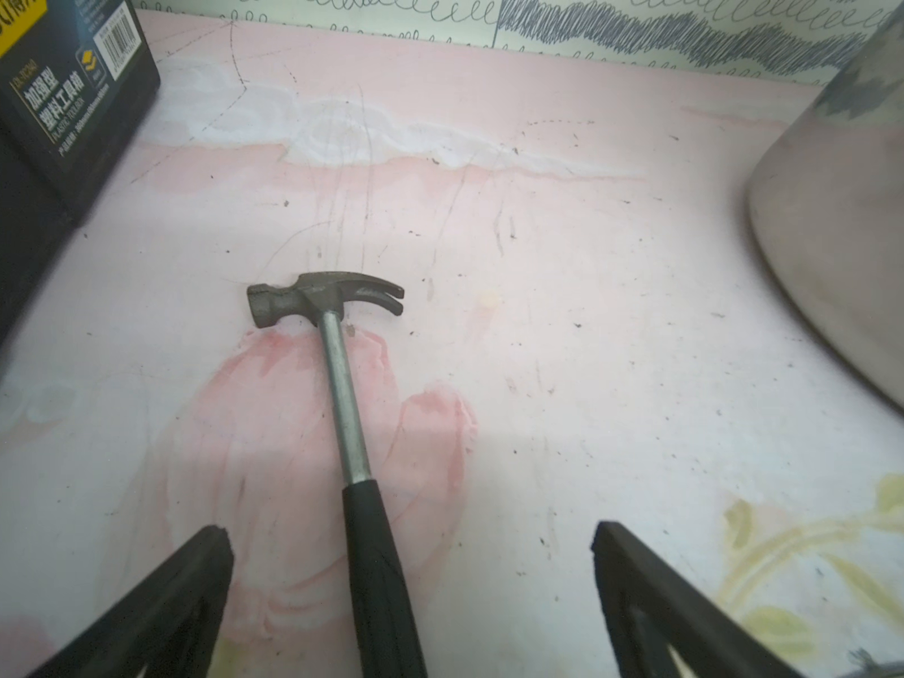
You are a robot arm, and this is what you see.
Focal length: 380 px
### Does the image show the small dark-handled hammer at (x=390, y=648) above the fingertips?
No.

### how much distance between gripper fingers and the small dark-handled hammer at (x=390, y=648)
Distance is 34 mm.

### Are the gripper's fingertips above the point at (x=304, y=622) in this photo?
Yes.

